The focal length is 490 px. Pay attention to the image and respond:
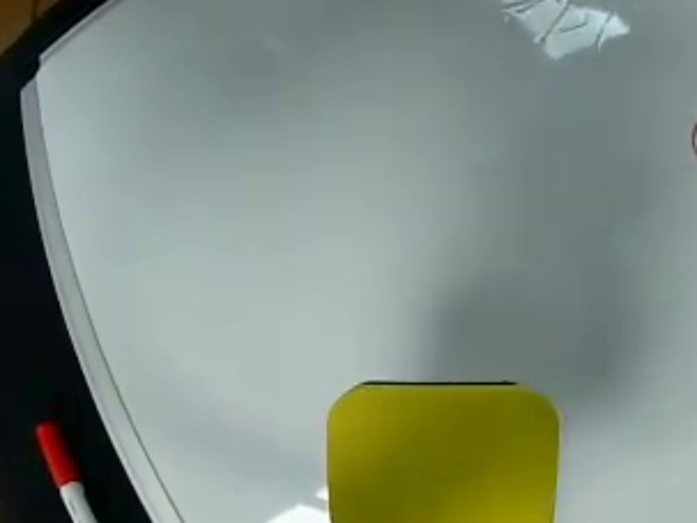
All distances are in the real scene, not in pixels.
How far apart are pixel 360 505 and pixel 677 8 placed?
327 millimetres

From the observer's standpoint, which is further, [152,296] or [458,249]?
[152,296]

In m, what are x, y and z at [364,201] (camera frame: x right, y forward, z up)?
(0.007, 0.225, 0.028)

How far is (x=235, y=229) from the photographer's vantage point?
0.234 meters

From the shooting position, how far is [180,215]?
24.2cm

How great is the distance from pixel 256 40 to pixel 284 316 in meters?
0.163

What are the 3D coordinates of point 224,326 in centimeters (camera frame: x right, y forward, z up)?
(-5.9, 22.3, -2.8)

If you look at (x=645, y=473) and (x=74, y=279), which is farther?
(x=74, y=279)

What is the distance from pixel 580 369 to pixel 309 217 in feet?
0.465

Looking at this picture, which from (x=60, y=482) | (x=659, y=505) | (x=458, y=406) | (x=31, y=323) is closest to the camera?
(x=458, y=406)

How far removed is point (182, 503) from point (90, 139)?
21.8cm

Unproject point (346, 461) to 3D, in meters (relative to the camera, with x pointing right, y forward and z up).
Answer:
(-0.001, 0.089, -0.038)

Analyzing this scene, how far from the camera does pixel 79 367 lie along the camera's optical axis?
0.780ft

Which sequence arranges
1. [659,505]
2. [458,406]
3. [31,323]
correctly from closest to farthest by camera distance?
[458,406] → [659,505] → [31,323]

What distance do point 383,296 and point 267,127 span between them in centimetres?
10.8

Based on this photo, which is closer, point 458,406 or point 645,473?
point 458,406

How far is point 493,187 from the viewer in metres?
0.216

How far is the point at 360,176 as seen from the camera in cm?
22.9

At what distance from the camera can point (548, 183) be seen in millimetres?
213

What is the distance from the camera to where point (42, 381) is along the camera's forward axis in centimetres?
24.3

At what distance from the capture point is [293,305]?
219 mm

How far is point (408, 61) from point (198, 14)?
0.479ft

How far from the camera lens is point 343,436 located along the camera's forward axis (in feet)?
0.295
